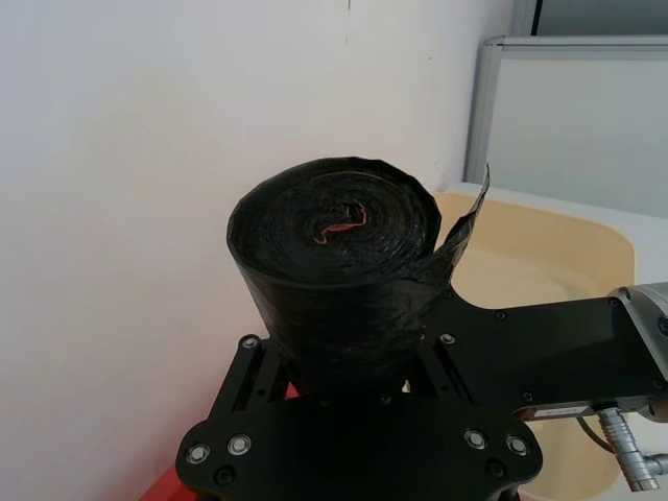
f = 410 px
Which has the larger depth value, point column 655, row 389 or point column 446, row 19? Probably point column 446, row 19.
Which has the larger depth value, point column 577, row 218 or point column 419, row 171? Probably point column 419, row 171.
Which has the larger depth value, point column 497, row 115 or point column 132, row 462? Probably point column 497, row 115.
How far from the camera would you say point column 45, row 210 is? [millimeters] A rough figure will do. 190 mm.
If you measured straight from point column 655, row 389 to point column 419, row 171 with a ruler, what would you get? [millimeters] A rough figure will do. Somewhere around 516 mm.
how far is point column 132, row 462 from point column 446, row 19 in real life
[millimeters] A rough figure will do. Close to 616 mm.
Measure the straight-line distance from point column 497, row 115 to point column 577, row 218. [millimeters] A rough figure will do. About 372 mm.
